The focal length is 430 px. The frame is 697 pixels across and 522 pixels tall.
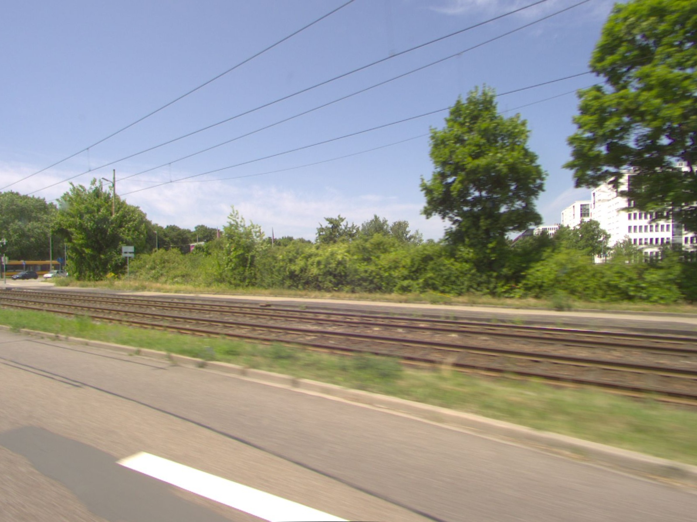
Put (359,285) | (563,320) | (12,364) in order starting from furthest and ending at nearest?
(359,285)
(563,320)
(12,364)

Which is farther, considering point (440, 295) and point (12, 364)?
point (440, 295)

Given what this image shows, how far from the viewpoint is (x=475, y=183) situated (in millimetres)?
21086

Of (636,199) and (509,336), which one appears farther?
(636,199)

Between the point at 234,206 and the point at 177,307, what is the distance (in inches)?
524

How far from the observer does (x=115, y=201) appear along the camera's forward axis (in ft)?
139

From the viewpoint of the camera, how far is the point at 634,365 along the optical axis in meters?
7.45

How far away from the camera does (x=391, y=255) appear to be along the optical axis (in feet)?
77.1

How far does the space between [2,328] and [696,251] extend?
22952mm

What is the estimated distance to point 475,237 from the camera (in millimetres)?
19962

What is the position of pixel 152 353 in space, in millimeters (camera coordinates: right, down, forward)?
(-3619, 1654, 7704)

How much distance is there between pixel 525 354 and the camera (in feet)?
25.5

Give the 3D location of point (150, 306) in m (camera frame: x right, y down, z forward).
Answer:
(-9.04, 2.01, 19.00)

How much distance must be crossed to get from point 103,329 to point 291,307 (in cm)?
807

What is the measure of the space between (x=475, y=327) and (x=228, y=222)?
21.8 metres

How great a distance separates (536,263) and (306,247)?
543 inches

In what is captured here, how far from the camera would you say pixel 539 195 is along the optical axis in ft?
66.3

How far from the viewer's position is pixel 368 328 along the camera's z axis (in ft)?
39.5

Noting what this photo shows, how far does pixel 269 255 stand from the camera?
28371 mm

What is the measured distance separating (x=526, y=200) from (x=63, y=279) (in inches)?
1798

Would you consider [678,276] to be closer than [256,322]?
No

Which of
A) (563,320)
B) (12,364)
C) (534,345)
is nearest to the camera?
(12,364)

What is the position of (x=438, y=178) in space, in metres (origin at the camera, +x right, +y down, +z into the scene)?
(4.24, -3.79, 20.66)
